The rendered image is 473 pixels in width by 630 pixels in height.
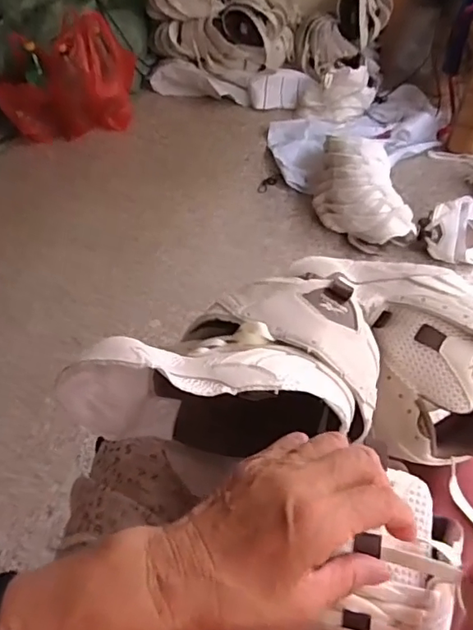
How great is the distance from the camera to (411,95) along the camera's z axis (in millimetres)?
1822

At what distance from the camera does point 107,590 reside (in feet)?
0.761

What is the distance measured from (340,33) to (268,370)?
1777 mm

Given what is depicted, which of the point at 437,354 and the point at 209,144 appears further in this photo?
the point at 209,144

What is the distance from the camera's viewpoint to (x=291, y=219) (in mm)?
1393

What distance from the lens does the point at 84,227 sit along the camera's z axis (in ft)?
4.829

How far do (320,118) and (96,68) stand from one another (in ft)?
2.217

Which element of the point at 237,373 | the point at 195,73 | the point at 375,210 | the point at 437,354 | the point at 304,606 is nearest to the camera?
the point at 304,606

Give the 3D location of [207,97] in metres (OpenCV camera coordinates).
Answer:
(-0.097, -0.707, 1.819)

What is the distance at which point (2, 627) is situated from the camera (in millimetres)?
225

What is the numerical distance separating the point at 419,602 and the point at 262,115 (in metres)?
1.687

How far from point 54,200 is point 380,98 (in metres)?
1.059

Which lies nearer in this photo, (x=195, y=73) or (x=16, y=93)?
(x=16, y=93)

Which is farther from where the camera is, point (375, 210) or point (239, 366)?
point (375, 210)

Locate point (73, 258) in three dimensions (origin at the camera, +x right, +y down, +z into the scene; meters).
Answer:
(-0.421, -0.144, 1.386)

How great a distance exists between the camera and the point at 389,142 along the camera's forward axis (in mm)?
1555

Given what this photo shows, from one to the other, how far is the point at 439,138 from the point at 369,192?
566 mm

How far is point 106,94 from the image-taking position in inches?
64.91

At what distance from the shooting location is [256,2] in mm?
1773

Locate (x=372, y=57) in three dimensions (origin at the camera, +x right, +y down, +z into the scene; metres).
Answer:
(0.431, -0.815, 1.806)

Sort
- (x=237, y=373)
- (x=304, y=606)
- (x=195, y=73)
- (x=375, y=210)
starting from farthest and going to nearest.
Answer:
(x=195, y=73) → (x=375, y=210) → (x=237, y=373) → (x=304, y=606)

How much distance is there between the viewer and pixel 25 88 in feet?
5.191

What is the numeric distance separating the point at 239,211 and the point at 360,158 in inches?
13.23
